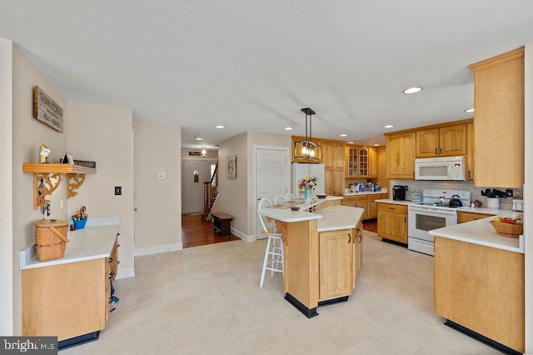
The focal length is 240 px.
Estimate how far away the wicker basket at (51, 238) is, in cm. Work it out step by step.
Edge pixels: (50, 219), (50, 260)
Physical size ≈ 32.0 cm
Apparent size = 260 - 219 = 41 px
Distance = focal length · physical size / apparent size = 240 · 32.0 / 41 = 187.3 cm
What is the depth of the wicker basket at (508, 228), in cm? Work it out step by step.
Edge pixels: (491, 225), (523, 228)
Physical size ≈ 26.4 cm
Apparent size = √((523 - 491)² + (228 - 225)²) = 32 px
Distance = focal length · physical size / apparent size = 240 · 26.4 / 32 = 198.0 cm
